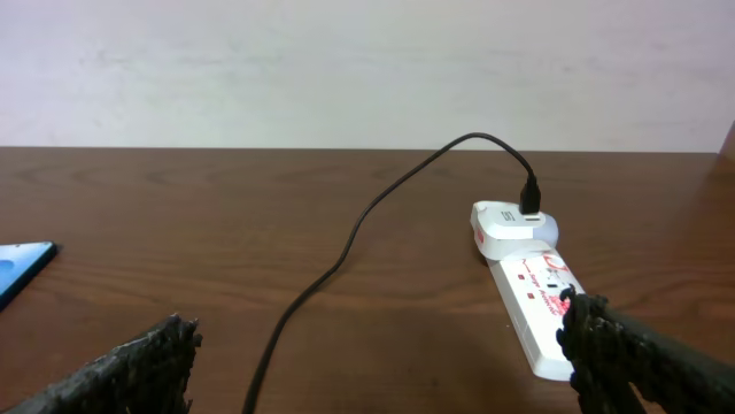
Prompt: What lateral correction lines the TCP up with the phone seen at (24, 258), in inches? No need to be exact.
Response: left 13

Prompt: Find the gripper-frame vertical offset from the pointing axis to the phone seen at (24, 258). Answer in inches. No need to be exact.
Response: down 5

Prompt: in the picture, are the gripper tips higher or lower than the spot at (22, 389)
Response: higher

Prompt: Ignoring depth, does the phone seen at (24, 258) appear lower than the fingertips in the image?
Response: no

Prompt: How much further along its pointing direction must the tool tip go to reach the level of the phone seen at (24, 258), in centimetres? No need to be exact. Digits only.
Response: 24

